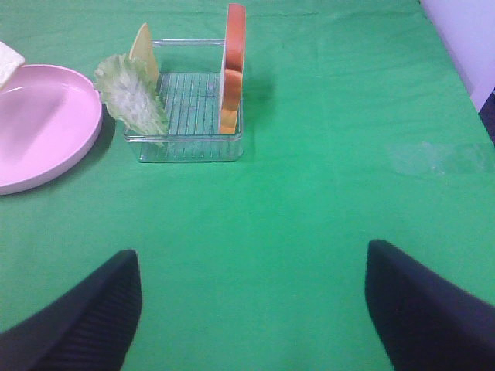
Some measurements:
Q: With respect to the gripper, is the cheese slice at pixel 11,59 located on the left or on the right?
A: left
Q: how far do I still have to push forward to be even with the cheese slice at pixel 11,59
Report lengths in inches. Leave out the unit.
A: 13.4
